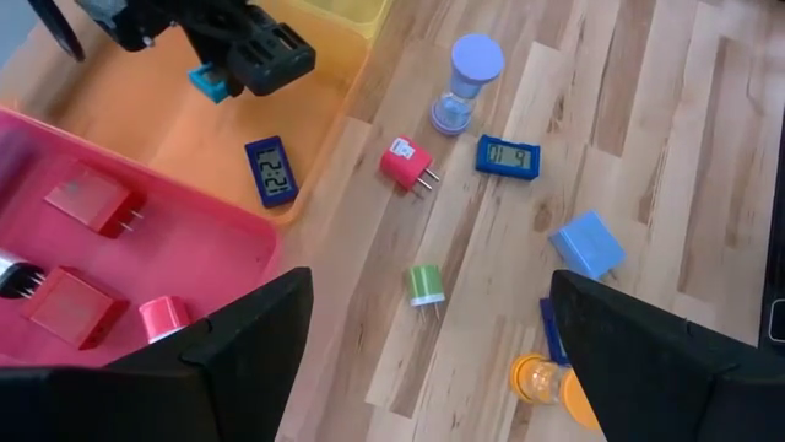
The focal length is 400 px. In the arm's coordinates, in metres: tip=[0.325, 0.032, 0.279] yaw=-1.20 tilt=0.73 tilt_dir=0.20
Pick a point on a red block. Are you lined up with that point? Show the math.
Red block: at (69, 307)
Going straight down, the gripper lands at: (364, 351)
Offset right in the picture ≈ -0.235 m
Offset up in the picture ≈ 0.028 m
Picture right, in the arm's axes = (cos(yaw), sin(yaw)) = (cos(-1.20), sin(-1.20)) = (0.362, -0.932)
Picture up, in the arm's axes = (-sin(yaw), cos(yaw)) = (0.932, 0.362)
Move = offset right * picture right + offset up * picture up = -0.235 * (0.362, -0.932) + 0.028 * (0.932, 0.362) = (-0.059, 0.229) m
New position = tip + move = (0.325, 0.032) + (-0.059, 0.229) = (0.266, 0.261) m
Distance to move = sqrt((-0.059)^2 + 0.229^2) = 0.236 m
Lined up (within 0.02 m)? 0.236 >= 0.02, so no
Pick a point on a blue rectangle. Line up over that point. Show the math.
Blue rectangle: at (258, 147)
Going straight down, the gripper lands at: (364, 351)
Offset right in the picture ≈ -0.106 m
Offset up in the picture ≈ 0.179 m
Picture right, in the arm's axes = (cos(yaw), sin(yaw)) = (cos(-1.20), sin(-1.20)) = (0.362, -0.932)
Picture up, in the arm's axes = (-sin(yaw), cos(yaw)) = (0.932, 0.362)
Move = offset right * picture right + offset up * picture up = -0.106 * (0.362, -0.932) + 0.179 * (0.932, 0.362) = (0.128, 0.164) m
New position = tip + move = (0.325, 0.032) + (0.128, 0.164) = (0.453, 0.196) m
Distance to move = sqrt(0.128^2 + 0.164^2) = 0.208 m
Lined up before the move (within 0.02 m)? 0.208 >= 0.02, so no
